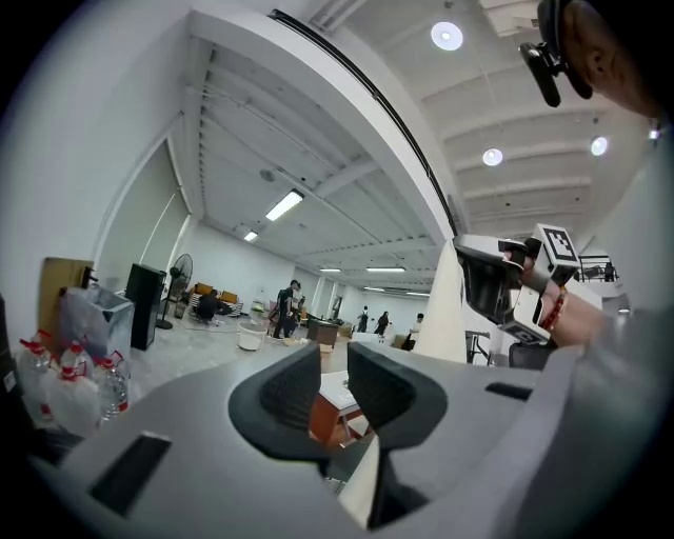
1. What's the 3D distance the surface at x=193, y=282 to the surface at x=345, y=246?
approx. 4.81m
2. Report the depth value at the white ceiling at x=348, y=127. Write none for anything that's not in the picture.
approx. 1.03m
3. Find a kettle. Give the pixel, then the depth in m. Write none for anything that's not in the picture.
none
